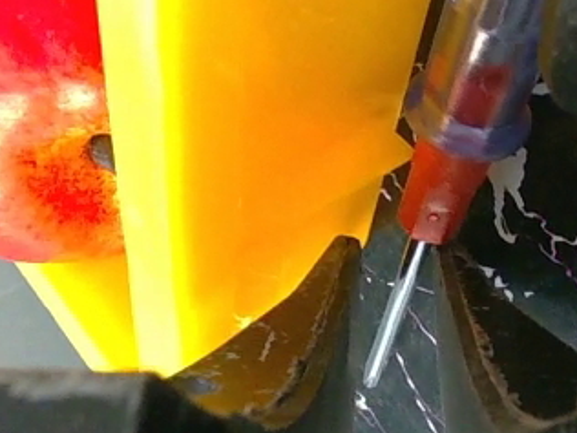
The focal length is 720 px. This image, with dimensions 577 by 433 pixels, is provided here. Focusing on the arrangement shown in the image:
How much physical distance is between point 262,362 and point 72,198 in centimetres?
6.5

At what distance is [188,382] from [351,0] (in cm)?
5.3

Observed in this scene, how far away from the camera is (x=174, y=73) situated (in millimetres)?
80

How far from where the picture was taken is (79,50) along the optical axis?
0.384ft

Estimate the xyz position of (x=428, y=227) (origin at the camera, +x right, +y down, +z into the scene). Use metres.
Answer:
(0.025, 0.002, 0.126)

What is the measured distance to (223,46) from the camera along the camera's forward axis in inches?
3.25

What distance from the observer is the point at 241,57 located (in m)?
0.086

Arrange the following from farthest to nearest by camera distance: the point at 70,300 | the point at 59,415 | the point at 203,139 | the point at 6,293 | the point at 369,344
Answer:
the point at 6,293, the point at 369,344, the point at 70,300, the point at 203,139, the point at 59,415

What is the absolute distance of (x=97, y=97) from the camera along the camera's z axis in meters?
0.121

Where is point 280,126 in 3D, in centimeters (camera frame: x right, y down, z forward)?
(-0.1, -1.3, 10.3)

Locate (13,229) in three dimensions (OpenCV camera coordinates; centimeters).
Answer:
(-5.0, 0.2, 14.1)

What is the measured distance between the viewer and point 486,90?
101mm

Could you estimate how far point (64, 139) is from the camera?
0.420 ft

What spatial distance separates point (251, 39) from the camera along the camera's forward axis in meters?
0.086

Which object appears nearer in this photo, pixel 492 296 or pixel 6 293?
pixel 492 296

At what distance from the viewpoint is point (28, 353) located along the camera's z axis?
461 mm

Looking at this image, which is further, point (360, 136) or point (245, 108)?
point (360, 136)

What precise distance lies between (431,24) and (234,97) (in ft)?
0.159

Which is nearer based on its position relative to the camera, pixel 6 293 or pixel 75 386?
pixel 75 386

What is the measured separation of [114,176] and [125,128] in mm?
51

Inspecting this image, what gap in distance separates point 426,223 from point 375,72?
29 mm

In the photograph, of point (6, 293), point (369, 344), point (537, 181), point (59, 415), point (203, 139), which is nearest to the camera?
point (59, 415)
